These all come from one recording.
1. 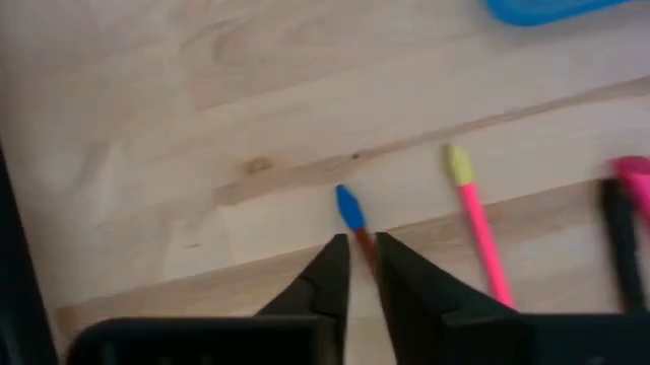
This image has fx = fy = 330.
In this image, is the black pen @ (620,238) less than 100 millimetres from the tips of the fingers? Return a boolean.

false

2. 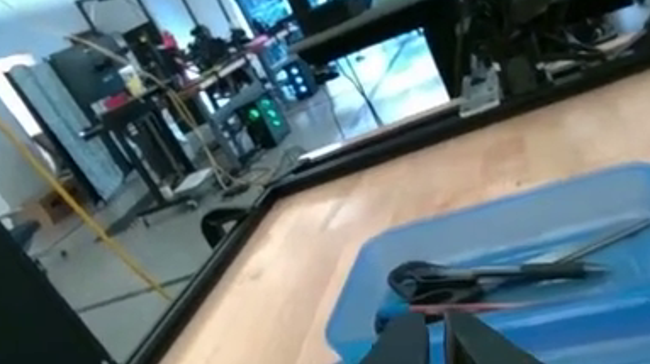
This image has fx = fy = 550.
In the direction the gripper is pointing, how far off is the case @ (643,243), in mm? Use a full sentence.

Along where the gripper points, the separation between its tips and the case @ (643,243) is 232 millimetres.

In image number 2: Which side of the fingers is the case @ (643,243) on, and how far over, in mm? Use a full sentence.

The left-right offset of the case @ (643,243) with respect to the end effector is 161 millimetres to the right.

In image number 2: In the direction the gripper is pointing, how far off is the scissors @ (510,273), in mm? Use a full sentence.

The approach-axis offset between the TCP and the scissors @ (510,273) is 240 millimetres.

